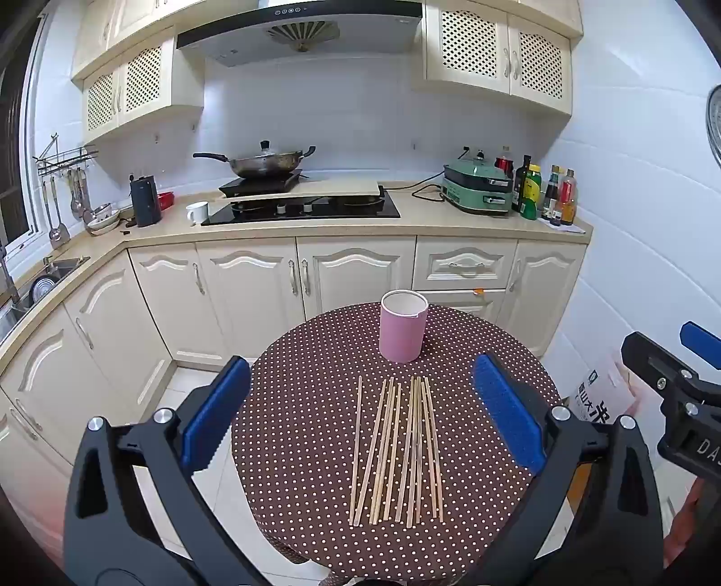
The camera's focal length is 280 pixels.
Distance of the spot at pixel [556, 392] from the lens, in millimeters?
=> approx. 398 mm
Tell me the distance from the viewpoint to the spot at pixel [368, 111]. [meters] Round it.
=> approx. 1.23 m
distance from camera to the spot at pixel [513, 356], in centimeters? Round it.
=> approx. 49 cm
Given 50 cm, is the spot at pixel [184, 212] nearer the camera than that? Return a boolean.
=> false
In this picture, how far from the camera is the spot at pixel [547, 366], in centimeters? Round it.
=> approx. 120 cm
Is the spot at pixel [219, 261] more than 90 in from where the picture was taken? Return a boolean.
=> false
